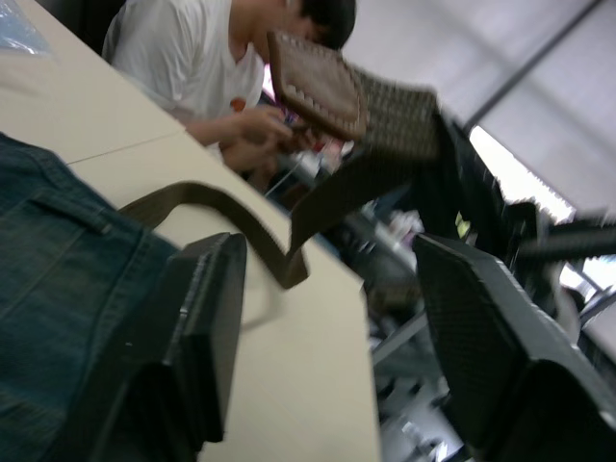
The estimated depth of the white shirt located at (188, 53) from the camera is 79 centimetres.
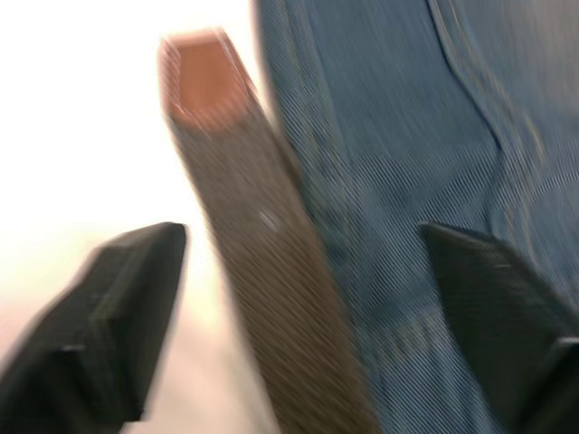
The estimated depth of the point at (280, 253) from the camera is 12 centimetres.
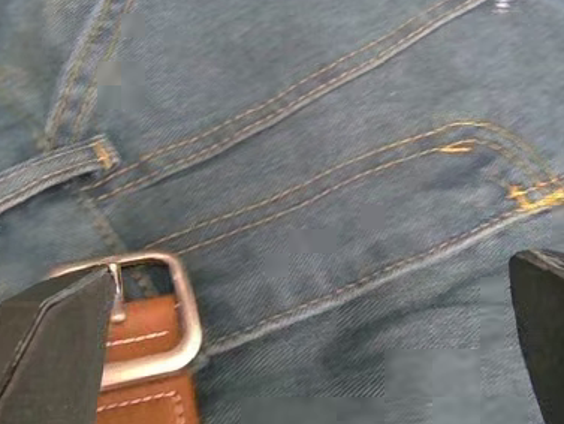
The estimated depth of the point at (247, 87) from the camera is 21 centimetres.
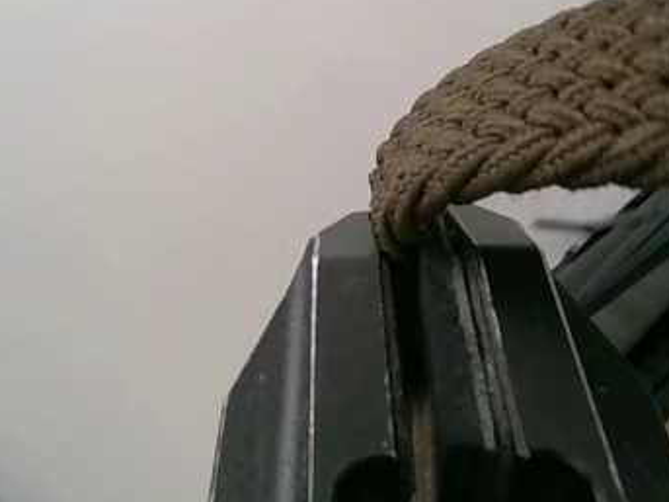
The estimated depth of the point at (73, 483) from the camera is 91 centimetres.
